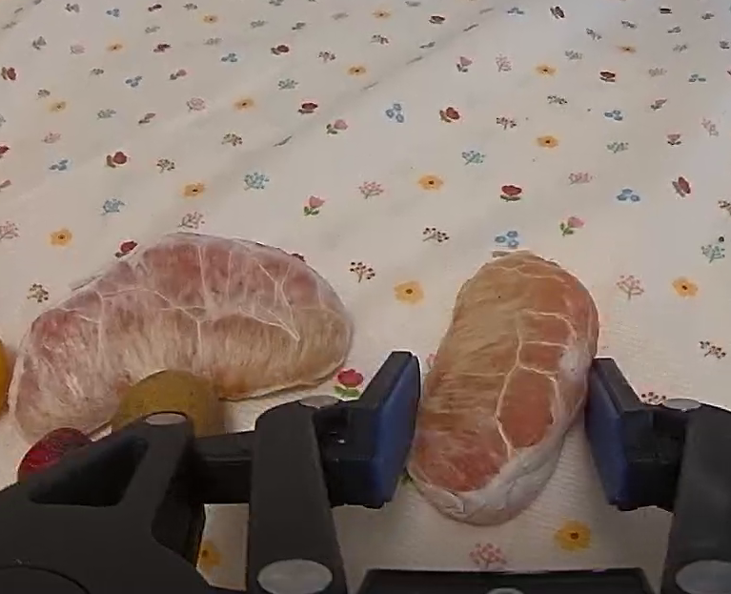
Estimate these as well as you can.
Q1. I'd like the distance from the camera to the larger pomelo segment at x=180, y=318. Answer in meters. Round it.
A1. approx. 0.17m

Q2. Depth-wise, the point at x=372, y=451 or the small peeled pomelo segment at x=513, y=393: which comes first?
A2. the point at x=372, y=451

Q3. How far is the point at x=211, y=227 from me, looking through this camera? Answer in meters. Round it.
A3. approx. 0.21m

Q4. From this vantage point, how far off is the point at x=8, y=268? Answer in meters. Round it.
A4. approx. 0.21m

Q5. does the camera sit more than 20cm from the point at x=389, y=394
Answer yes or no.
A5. no

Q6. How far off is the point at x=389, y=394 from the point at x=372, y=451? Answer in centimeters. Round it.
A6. approx. 2cm

